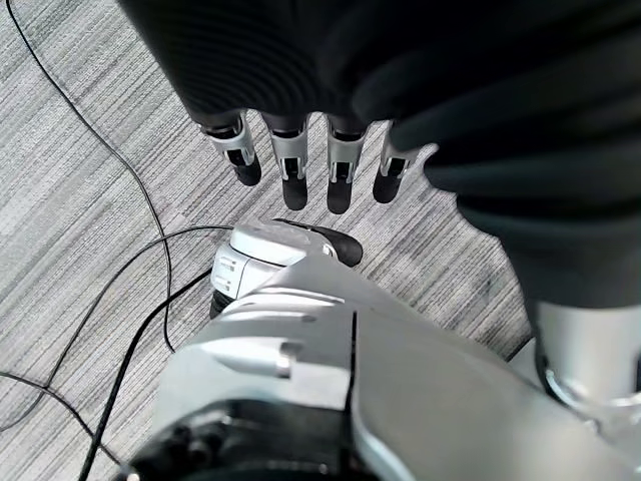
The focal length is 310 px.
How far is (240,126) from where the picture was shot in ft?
0.367

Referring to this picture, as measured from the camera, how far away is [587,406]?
10.1 cm

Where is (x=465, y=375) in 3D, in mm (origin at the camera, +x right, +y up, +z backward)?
(44, -38, -102)

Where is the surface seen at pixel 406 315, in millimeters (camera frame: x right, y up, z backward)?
(39, -28, -156)

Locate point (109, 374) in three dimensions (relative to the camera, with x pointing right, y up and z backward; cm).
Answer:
(-37.0, -19.5, -53.0)

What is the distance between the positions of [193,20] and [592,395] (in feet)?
0.480

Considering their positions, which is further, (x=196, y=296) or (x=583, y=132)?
(x=196, y=296)

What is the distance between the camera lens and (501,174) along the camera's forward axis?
2.39 inches

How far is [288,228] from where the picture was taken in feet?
1.359

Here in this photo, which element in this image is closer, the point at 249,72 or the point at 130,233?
the point at 249,72

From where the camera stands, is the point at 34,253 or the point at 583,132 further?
the point at 34,253

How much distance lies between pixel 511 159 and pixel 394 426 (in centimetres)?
6.7

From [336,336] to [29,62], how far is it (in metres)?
0.716

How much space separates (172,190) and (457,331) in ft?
1.839

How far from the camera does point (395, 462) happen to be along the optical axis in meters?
0.073

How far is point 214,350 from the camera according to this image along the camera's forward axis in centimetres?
10.9

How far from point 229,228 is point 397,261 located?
300 mm

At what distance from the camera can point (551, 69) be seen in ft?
0.147

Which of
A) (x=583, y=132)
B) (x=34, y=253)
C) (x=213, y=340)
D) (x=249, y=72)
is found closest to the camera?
(x=583, y=132)

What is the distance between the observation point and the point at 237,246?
1.108 feet

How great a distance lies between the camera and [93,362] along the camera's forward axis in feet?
1.729

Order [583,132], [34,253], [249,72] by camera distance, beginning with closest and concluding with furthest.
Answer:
[583,132], [249,72], [34,253]

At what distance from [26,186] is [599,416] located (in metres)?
0.729
